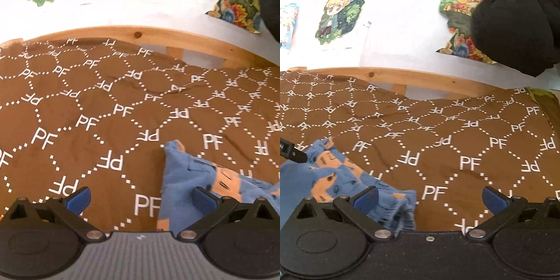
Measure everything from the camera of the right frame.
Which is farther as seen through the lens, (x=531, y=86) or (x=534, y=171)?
(x=531, y=86)

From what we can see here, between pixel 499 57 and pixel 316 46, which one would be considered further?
pixel 316 46

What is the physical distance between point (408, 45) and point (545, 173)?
582 millimetres

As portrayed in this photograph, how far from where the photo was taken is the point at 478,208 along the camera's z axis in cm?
18.4

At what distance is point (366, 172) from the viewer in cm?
24.5

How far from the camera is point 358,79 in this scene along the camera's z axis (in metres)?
0.52

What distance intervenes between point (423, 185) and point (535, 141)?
0.21m

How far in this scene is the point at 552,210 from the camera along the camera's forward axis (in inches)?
2.40

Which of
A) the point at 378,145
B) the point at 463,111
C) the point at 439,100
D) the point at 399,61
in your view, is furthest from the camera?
the point at 399,61

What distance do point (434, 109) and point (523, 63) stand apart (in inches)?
10.41

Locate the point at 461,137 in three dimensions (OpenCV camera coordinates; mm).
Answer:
(74, -4, 283)

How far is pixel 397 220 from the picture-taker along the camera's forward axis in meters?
0.15

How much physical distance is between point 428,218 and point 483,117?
261 millimetres

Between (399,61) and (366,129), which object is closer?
(366,129)

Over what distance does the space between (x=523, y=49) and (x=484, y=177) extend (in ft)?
0.92

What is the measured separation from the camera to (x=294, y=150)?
0.17m

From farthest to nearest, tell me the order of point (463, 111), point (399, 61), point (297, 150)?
point (399, 61) > point (463, 111) > point (297, 150)

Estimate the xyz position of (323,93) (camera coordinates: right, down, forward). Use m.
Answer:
(-0.313, -0.153, 0.439)

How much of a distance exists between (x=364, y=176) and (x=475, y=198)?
0.17 metres

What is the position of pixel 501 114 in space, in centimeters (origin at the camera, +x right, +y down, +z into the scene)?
(18.8, -6.2, 34.0)

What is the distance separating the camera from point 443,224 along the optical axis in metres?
0.17

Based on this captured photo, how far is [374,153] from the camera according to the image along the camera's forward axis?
28.0 centimetres

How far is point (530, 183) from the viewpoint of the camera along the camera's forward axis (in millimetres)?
187
